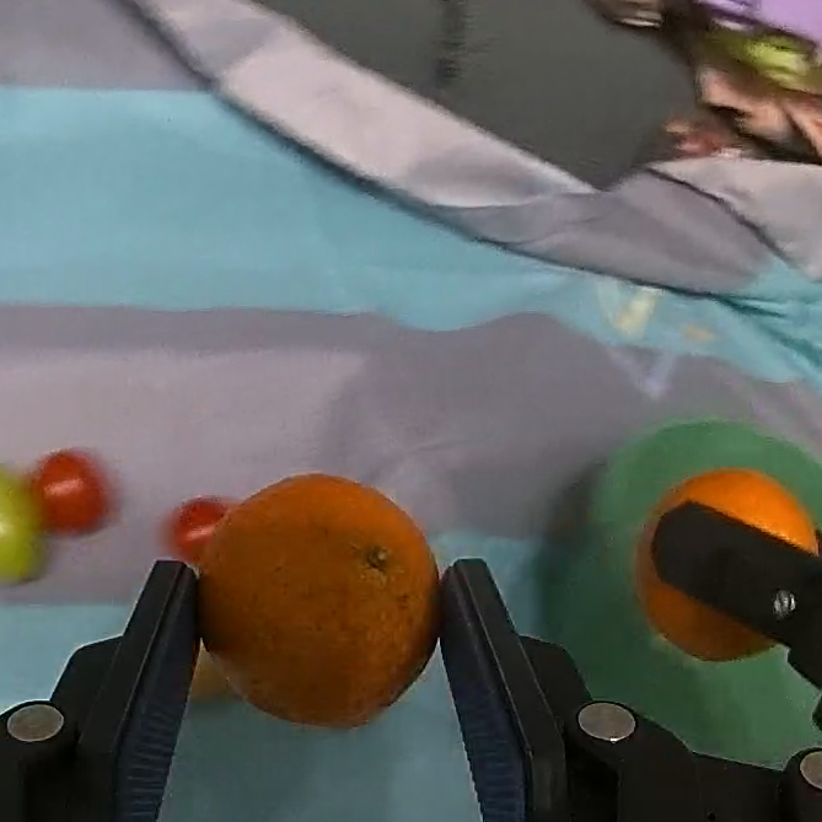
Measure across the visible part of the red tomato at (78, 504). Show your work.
Physical span: about 3.2 cm
Endpoints: (58, 451), (90, 534)
Apparent span = sqrt((90 - 58)^2 + (534 - 451)^2) = 89 px
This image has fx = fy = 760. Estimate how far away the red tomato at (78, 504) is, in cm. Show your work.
Distance = focal length * physical span / apparent span = 760 * 3.2 / 89 = 27.3 cm
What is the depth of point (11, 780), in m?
0.065
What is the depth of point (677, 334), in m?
0.521
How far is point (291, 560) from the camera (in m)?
0.111
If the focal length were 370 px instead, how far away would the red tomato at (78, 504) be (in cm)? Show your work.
Distance = focal length * physical span / apparent span = 370 * 3.2 / 89 = 13.3 cm
